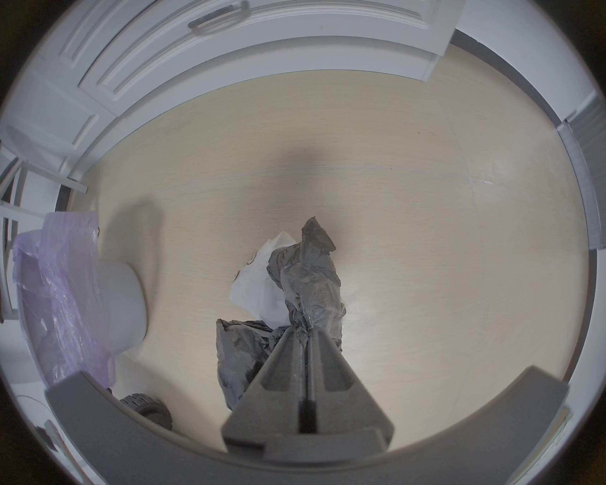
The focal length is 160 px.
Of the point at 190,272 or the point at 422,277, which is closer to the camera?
the point at 422,277

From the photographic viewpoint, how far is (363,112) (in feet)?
0.730

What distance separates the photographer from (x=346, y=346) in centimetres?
18.6

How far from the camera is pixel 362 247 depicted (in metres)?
0.199

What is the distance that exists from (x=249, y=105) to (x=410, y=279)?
395 millimetres

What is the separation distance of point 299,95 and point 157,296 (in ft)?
1.447

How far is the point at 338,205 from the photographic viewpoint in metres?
0.207

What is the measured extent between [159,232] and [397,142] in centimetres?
42.5

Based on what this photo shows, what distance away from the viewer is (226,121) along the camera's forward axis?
24.5 centimetres

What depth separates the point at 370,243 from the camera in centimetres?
19.8

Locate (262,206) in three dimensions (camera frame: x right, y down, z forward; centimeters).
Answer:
(-5.4, -4.9, 21.7)

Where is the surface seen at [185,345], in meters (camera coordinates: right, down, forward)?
(-0.192, 0.168, 0.204)

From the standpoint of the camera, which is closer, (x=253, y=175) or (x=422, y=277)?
(x=422, y=277)

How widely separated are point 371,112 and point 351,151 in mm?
99

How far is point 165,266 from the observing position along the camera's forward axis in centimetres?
22.3

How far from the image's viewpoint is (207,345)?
20.1 cm

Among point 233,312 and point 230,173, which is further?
point 230,173

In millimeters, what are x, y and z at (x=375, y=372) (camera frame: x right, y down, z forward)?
(99, 177, 177)

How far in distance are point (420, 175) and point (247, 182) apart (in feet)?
0.844

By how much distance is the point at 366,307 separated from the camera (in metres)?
0.190

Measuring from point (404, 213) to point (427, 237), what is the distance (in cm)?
4.6
